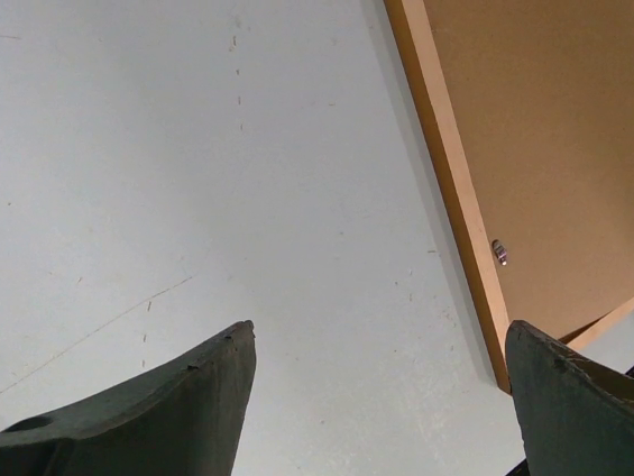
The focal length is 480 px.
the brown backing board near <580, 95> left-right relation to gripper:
right
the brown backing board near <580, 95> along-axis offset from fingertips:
27.5 centimeters
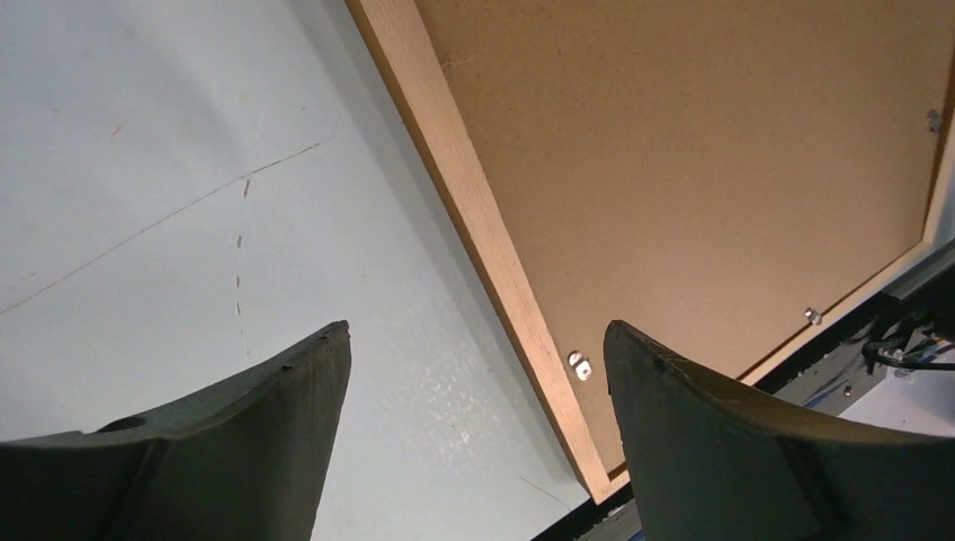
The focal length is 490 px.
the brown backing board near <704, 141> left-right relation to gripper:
right
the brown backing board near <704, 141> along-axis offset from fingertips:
11.5 centimeters
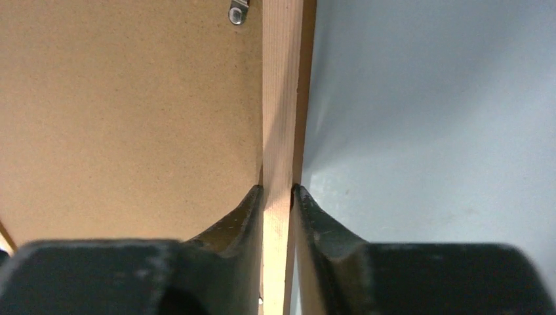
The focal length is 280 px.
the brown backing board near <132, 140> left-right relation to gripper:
left
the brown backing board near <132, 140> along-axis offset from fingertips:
3.7 centimeters
